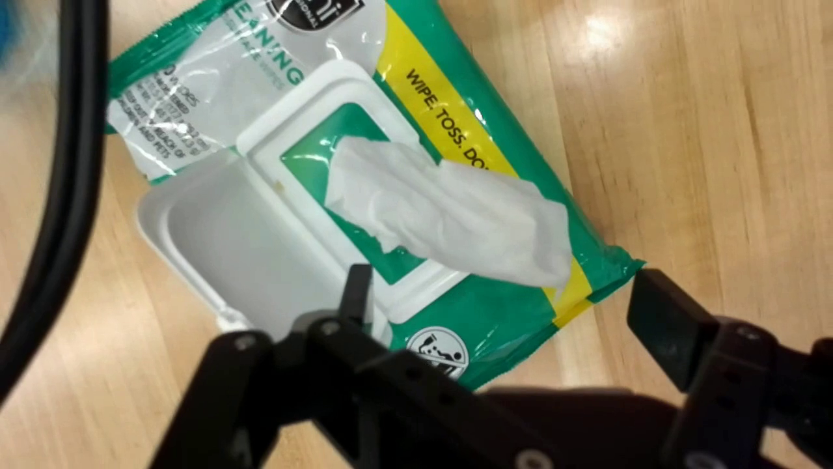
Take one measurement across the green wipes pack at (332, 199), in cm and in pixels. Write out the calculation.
Actual size ≈ 14.5 cm
Opposite edges: (207, 299), (487, 78)
Size in pixels = √((487 − 207)² + (299 − 78)²) = 357 px
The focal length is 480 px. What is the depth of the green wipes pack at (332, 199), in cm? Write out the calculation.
Distance = focal length × actual size / size in pixels = 480 × 14.5 / 357 = 19.5 cm
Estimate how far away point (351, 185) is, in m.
0.186
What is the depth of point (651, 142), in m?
0.270
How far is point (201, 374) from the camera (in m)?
0.097
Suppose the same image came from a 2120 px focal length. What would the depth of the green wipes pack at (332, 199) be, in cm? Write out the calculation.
Distance = focal length × actual size / size in pixels = 2120 × 14.5 / 357 = 86.1 cm
